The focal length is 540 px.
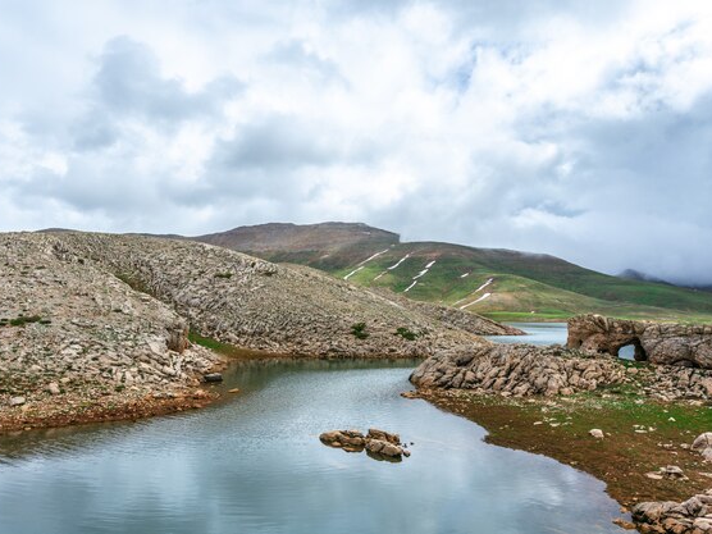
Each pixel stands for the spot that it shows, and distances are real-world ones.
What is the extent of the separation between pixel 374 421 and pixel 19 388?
26.0 meters

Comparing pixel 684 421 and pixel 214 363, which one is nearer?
pixel 684 421

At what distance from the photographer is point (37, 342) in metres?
47.3

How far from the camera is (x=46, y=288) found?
2416 inches

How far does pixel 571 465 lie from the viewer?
29.9 meters

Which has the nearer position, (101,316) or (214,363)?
(101,316)

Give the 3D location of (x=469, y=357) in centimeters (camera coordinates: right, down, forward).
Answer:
(1257, 1006, 6010)

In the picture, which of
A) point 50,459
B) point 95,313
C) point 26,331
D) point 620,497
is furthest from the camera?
point 95,313

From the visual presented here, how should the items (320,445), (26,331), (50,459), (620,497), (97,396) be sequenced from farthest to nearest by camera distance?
(26,331) > (97,396) > (320,445) > (50,459) > (620,497)

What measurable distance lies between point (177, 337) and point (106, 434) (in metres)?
28.7

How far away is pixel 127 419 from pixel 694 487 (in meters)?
34.5

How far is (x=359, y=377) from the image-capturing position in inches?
2616

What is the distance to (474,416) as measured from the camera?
43285mm

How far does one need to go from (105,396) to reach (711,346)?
53.2 m

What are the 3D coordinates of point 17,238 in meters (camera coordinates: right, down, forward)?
(-49.20, -4.10, 79.55)

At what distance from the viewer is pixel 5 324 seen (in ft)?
163

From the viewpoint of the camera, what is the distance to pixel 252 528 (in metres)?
21.9

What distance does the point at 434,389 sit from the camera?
5655cm

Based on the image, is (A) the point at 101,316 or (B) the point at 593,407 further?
(A) the point at 101,316

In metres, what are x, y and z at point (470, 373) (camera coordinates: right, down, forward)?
(11.98, 11.08, 56.64)

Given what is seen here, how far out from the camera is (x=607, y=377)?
50772mm

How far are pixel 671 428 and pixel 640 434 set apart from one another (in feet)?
8.64

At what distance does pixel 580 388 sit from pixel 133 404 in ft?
125
